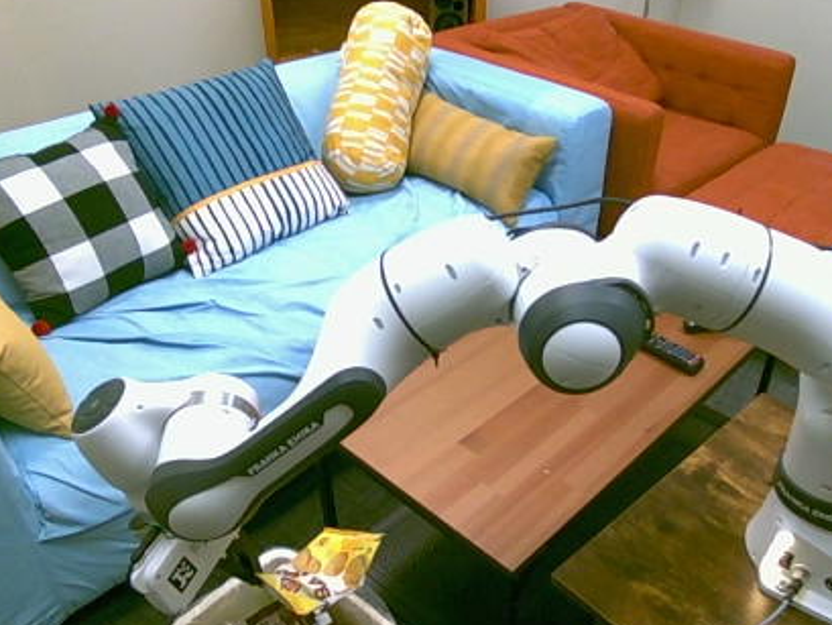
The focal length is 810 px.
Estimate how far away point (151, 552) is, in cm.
87.9
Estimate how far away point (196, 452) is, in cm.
75.8
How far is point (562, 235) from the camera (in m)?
0.798
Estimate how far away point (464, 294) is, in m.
0.726
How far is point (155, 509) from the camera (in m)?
0.757
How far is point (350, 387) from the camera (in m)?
0.728
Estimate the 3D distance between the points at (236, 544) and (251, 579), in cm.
5.7
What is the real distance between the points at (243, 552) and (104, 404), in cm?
28.8
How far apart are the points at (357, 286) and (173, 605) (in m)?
0.433
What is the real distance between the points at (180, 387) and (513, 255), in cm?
37.1
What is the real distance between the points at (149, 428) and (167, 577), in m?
0.184
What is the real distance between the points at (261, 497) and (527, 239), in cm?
35.9
